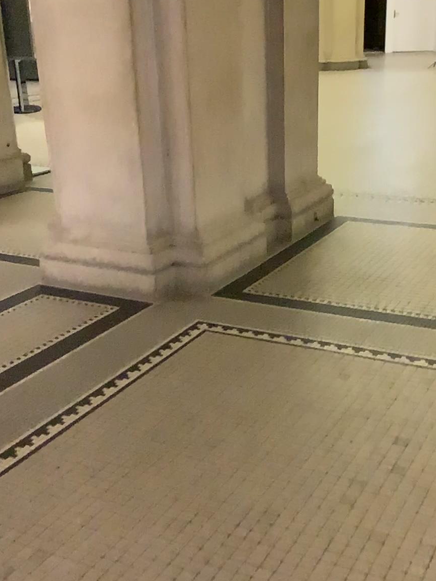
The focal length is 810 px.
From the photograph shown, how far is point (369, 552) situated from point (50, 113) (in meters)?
2.88

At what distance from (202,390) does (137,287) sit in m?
1.10

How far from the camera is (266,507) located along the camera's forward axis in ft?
7.61

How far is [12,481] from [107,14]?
224 cm

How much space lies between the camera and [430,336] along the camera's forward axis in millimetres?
3441

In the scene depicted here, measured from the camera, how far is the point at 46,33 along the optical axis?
3.97 m

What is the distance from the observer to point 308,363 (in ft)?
10.7

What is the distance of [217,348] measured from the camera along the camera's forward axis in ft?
11.3

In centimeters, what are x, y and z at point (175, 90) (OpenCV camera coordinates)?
(-20, -95, 387)

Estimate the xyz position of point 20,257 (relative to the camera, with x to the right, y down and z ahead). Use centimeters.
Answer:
(-116, -19, 482)

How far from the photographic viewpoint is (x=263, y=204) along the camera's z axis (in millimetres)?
4800

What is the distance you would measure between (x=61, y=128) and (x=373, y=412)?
2.23 metres

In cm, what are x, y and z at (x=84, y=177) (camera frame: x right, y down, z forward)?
(-67, -57, 412)

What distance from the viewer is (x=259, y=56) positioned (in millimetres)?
4493

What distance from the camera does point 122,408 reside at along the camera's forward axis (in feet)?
9.65

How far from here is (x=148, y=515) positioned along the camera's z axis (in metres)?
2.31
